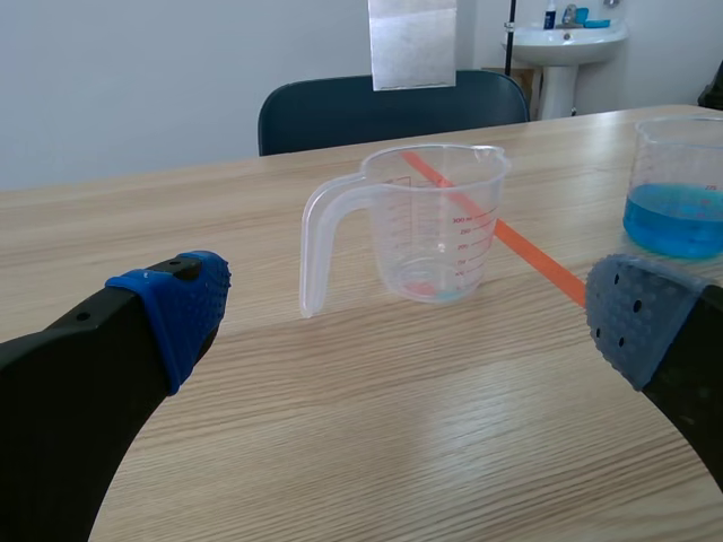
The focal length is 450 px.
Input: So how far is the spot at pixel (385, 407) from the spot at pixel (635, 436)? In centimeters, please.
Output: 11.5
Input: From where this photo was taken, how far away is the spot at pixel (81, 259)? In centimeters, please.
Output: 38.2
Input: Measure the straight-line distance from the spot at pixel (601, 199) to the spot at pixel (481, 137). In centimeters, please.
Output: 25.8
Input: So how far away from us is the spot at pixel (385, 407) in this picture? In centimeters, please.
Output: 22.3
Input: Does the spot at pixel (481, 137) lie farther from the camera than the spot at pixel (601, 199)?
Output: yep
